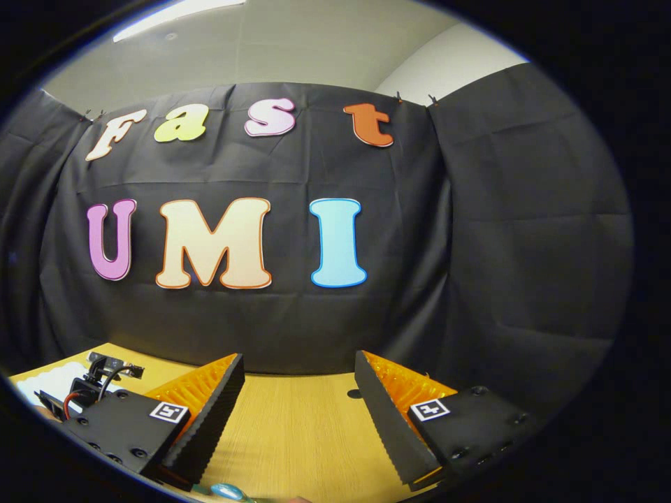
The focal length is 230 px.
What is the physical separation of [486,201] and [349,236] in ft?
1.671

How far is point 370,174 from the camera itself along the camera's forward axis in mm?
742

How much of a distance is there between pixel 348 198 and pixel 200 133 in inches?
24.24

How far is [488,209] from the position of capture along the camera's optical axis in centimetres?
62.2

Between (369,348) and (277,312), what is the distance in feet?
1.170

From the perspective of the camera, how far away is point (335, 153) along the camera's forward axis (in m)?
0.729

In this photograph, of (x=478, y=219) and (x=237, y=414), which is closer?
(x=237, y=414)

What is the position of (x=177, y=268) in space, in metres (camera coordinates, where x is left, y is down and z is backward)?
(0.469, 0.057, -0.549)

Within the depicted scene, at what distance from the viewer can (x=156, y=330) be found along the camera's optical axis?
51.5 centimetres

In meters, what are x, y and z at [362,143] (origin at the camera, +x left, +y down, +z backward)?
(-0.116, -0.459, -0.752)

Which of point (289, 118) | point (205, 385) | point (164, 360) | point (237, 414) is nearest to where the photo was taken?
point (205, 385)

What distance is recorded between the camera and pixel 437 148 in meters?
0.799

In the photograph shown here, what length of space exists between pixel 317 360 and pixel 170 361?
529 mm

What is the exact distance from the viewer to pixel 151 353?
508mm

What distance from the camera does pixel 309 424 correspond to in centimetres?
39.7

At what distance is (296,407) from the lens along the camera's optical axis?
1.530 ft

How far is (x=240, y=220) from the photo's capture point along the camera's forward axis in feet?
2.060

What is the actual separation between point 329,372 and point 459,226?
2.460ft

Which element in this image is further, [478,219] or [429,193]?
[429,193]

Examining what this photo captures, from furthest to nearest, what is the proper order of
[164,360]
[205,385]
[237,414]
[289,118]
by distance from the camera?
[289,118] > [164,360] > [237,414] > [205,385]

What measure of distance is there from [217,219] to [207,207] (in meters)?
0.057

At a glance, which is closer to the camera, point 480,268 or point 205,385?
point 205,385

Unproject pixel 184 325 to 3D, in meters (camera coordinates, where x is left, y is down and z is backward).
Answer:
(0.466, 0.269, -0.551)
